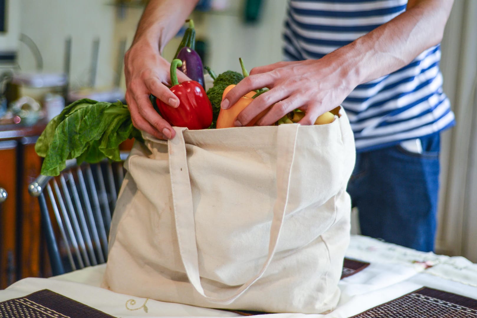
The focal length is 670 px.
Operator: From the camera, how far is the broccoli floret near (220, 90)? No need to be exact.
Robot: Approx. 108 centimetres.
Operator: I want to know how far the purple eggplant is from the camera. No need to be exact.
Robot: Approx. 115 centimetres.
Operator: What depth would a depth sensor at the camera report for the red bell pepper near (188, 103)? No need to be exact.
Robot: Approx. 102 centimetres.
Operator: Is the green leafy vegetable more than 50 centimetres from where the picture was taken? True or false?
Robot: True.
